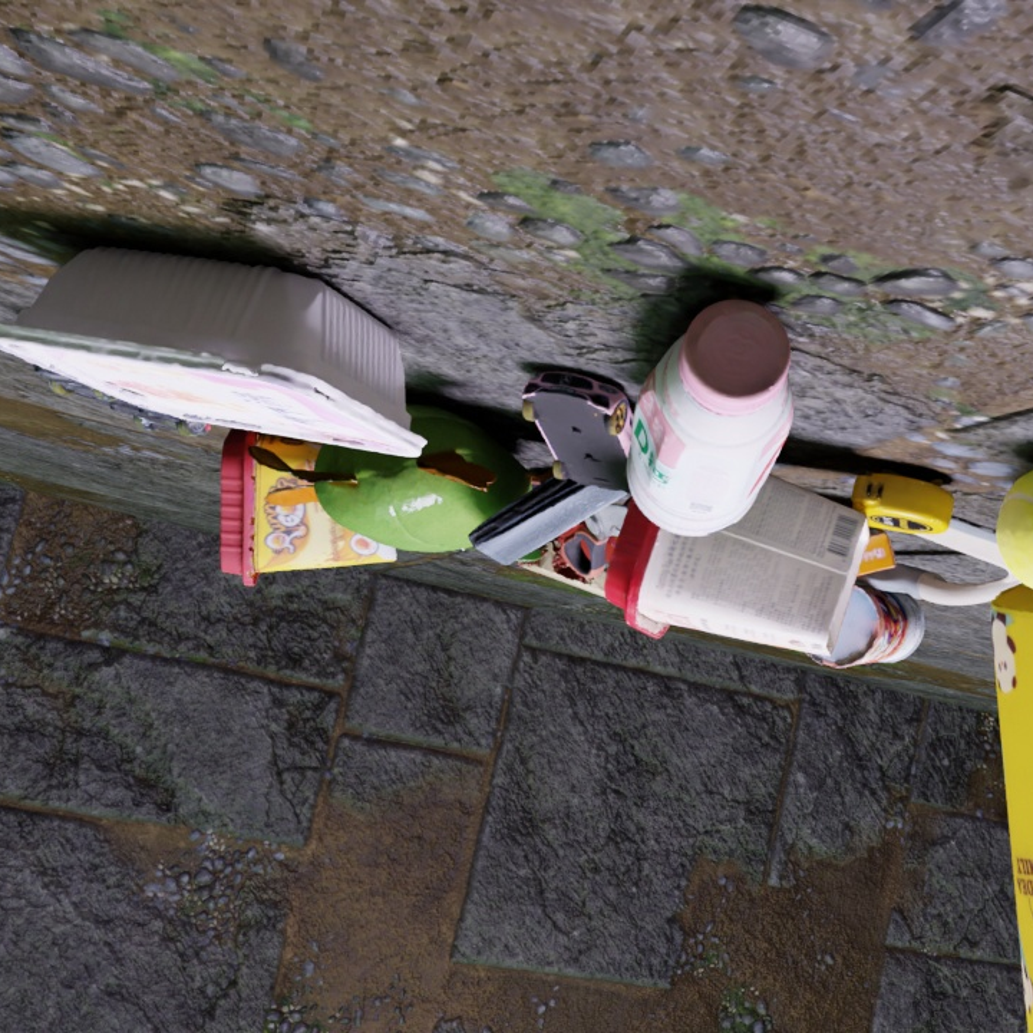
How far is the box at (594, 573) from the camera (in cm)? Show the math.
Edge pixels: (523, 563), (658, 638)
True span across the line of sight ≈ 13.3 cm
Span in pixels = √((658 - 523)² + (638 - 563)²) = 154 px
Focal length ≈ 1320 px
Distance from the camera = focal length × true span / span in pixels = 1320 × 13.3 / 154 = 114.0 cm
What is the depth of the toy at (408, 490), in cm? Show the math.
Edge pixels: (284, 501), (501, 445)
True span across the line of sight ≈ 14.6 cm
Span in pixels = √((501 - 284)² + (501 - 445)²) = 224 px
Distance from the camera = focal length × true span / span in pixels = 1320 × 14.6 / 224 = 86.0 cm
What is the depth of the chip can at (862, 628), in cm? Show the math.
Edge pixels: (814, 659), (920, 606)
True span across the line of sight ≈ 10.2 cm
Span in pixels = √((920 - 814)² + (659 - 606)²) = 119 px
Distance from the camera = focal length × true span / span in pixels = 1320 × 10.2 / 119 = 113.1 cm
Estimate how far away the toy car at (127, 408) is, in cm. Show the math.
Edge pixels: (33, 370), (210, 431)
True span across the line of sight ≈ 12.0 cm
Span in pixels = √((210 - 33)² + (431 - 370)²) = 187 px
Distance from the camera = focal length × true span / span in pixels = 1320 × 12.0 / 187 = 84.7 cm
